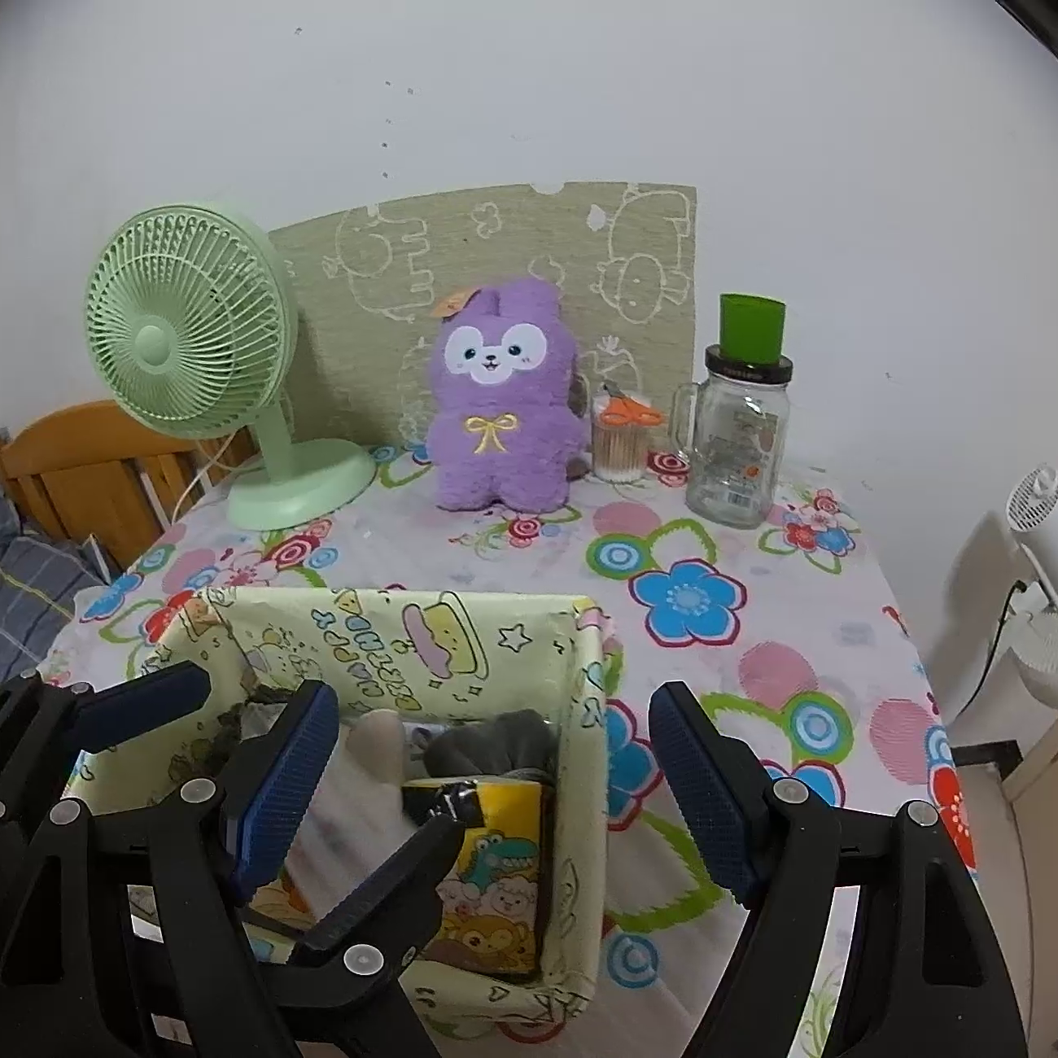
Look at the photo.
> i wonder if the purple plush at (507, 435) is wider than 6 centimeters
Yes
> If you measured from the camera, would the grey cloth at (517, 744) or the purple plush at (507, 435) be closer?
Closer: the grey cloth
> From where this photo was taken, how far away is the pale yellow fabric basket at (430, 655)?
Maybe 21.8 centimeters.
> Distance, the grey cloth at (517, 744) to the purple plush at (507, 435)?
My estimate is 26.9 centimeters.
